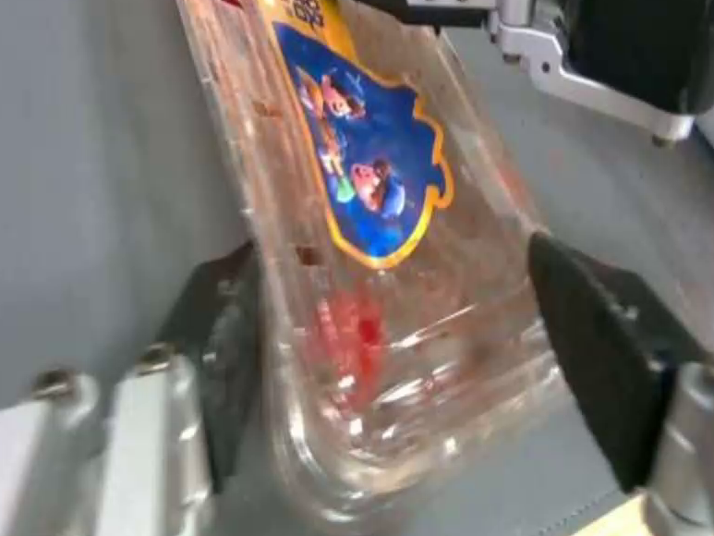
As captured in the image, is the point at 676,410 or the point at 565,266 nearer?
the point at 676,410

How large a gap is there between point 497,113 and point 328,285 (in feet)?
0.50

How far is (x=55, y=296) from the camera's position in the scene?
0.11 m

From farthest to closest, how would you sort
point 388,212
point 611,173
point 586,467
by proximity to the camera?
point 611,173 → point 586,467 → point 388,212

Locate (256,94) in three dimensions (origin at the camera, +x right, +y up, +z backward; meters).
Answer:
(-0.029, 0.038, -0.131)

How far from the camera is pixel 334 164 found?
0.13 m

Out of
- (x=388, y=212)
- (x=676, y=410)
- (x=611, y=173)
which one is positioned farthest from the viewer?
(x=611, y=173)

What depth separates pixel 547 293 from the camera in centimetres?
11.8

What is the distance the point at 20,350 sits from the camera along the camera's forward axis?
4.07 inches

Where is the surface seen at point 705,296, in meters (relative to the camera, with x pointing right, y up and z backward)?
(0.194, -0.012, -0.243)

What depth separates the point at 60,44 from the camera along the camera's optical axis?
0.14 metres

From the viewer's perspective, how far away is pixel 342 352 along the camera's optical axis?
0.12 m

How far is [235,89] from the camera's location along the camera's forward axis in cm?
13.0

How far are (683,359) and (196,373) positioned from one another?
0.09m

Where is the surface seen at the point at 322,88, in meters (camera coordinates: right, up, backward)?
(-0.010, 0.041, -0.137)

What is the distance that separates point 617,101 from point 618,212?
13.5 centimetres

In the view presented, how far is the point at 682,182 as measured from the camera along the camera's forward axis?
0.965 ft

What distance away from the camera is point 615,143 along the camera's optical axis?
0.28 metres

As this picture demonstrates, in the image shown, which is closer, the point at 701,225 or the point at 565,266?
the point at 565,266

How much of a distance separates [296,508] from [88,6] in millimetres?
141

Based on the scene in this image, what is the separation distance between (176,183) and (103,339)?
0.140ft

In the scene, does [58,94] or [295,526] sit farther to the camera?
[58,94]

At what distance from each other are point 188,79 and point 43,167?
0.05m
